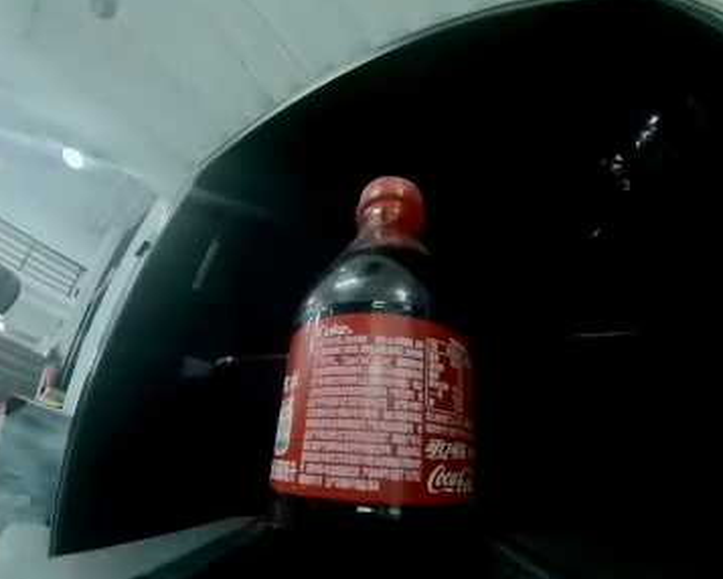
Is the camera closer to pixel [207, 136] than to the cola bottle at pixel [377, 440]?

No.

